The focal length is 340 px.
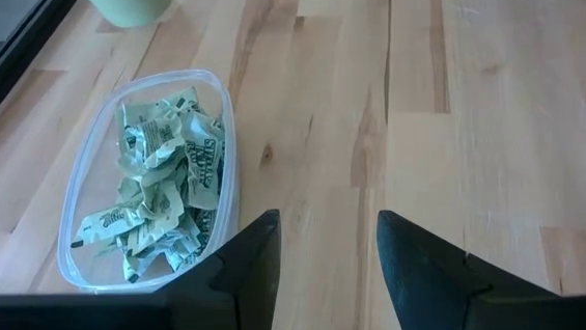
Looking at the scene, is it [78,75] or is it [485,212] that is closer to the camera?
[485,212]

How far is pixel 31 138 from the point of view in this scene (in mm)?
293

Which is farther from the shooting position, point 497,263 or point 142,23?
point 142,23

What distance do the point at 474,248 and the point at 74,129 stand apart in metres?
0.32

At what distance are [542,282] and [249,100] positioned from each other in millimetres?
227

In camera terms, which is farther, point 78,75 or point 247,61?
point 78,75

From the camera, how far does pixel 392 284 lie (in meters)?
0.09

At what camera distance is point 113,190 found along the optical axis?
0.25 m

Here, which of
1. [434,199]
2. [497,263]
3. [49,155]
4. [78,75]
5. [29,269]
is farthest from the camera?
[78,75]

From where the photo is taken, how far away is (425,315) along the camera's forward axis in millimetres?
74

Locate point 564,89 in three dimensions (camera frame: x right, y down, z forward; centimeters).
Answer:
(19.2, -5.3, 23.1)

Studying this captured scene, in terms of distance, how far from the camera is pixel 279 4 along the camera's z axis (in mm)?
330

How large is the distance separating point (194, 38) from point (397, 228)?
0.979 feet

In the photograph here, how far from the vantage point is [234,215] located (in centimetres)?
22.5

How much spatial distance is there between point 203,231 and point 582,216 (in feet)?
0.73

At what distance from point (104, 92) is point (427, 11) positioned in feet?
0.98

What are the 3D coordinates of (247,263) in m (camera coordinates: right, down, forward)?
(-0.009, 0.020, 0.070)

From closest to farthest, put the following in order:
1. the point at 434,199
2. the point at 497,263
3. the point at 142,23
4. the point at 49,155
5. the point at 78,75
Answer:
the point at 497,263 < the point at 434,199 < the point at 49,155 < the point at 78,75 < the point at 142,23

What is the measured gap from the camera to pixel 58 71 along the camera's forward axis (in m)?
0.33

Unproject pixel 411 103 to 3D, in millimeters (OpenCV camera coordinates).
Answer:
(88, -46, 247)

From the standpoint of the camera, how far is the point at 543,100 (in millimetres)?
230

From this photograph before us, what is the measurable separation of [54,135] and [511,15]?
0.40m

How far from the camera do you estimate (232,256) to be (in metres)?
0.07
